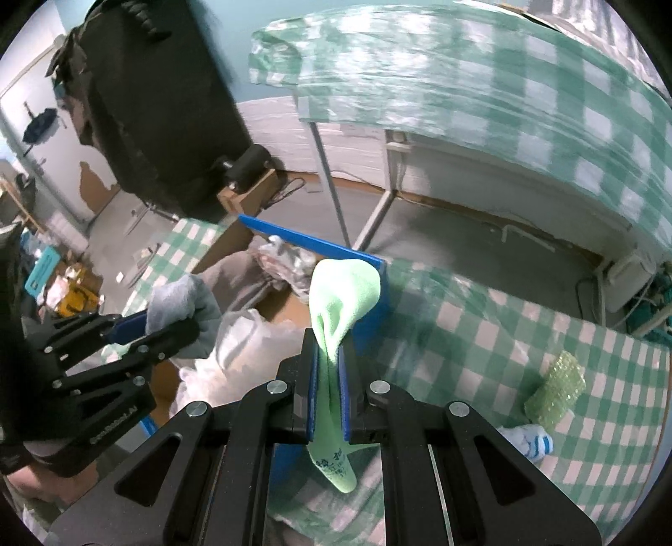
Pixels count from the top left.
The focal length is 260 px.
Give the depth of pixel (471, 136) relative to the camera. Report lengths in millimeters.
234 millimeters or so.
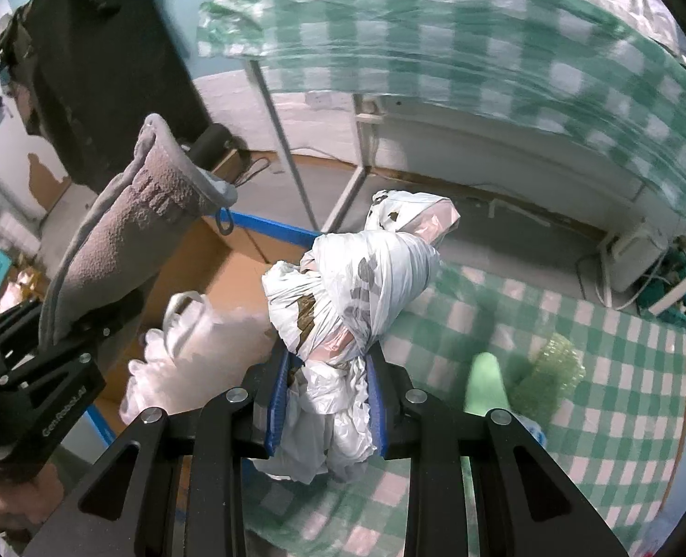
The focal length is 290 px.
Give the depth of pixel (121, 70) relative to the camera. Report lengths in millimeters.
510 millimeters or so.
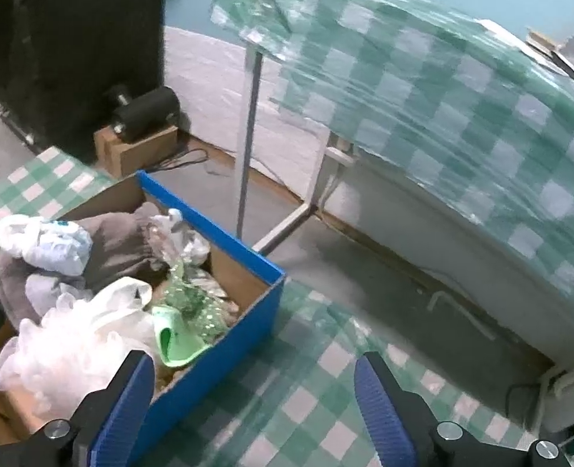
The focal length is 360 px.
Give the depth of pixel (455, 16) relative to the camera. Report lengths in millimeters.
403 millimeters or so.
